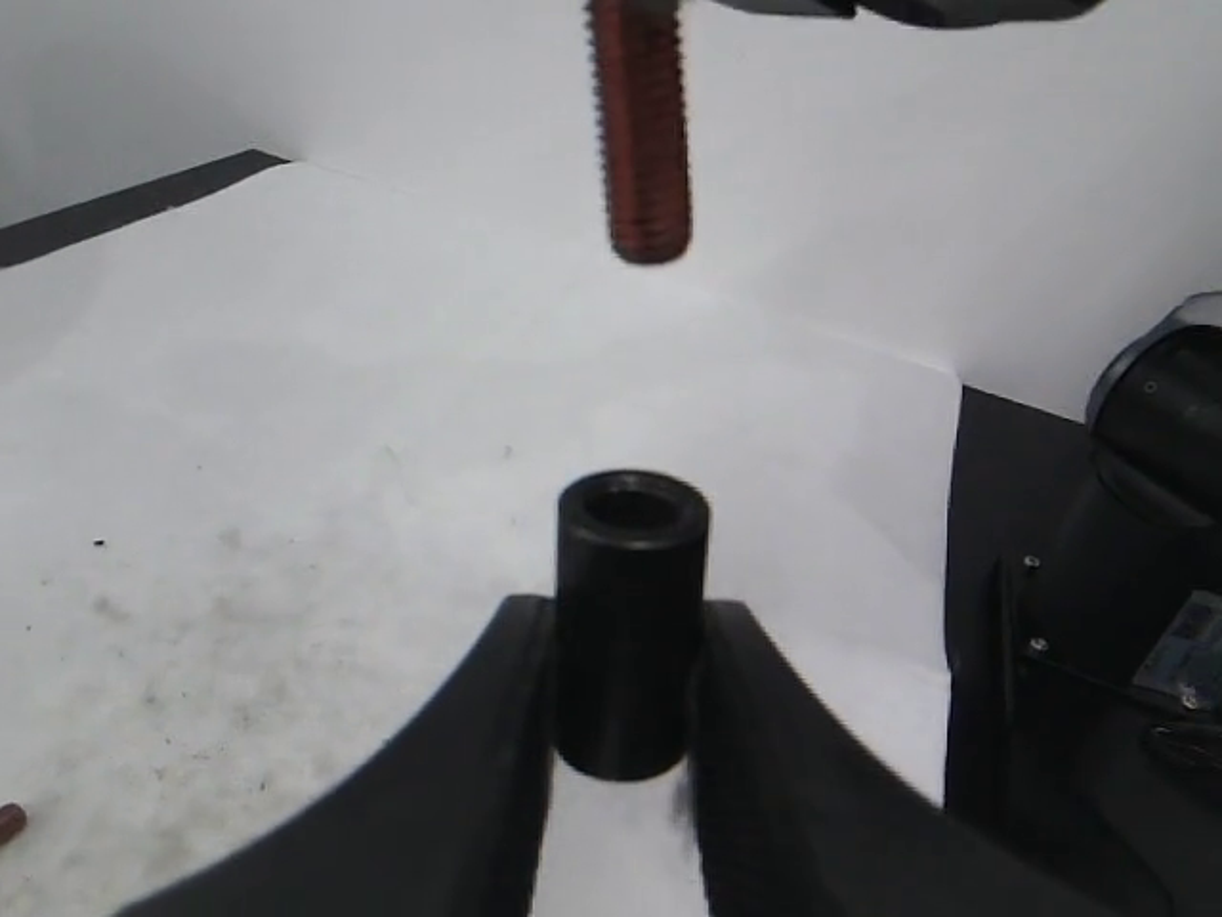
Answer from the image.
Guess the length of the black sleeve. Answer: Maybe 3.8 centimetres.
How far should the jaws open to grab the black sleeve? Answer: I'd say 1.8 centimetres.
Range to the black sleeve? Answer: Close to 10.6 centimetres.
